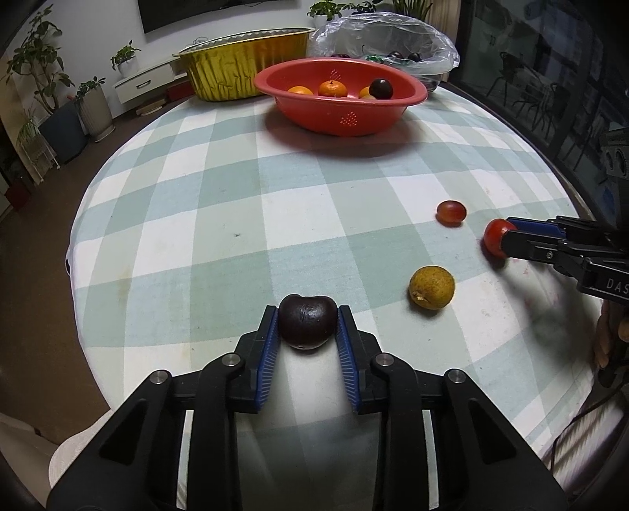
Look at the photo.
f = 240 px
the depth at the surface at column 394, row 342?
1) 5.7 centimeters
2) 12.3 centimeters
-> 2
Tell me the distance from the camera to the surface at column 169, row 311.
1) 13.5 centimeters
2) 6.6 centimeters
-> 1
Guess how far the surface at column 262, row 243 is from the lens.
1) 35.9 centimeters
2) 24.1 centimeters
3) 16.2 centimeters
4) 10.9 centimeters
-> 3
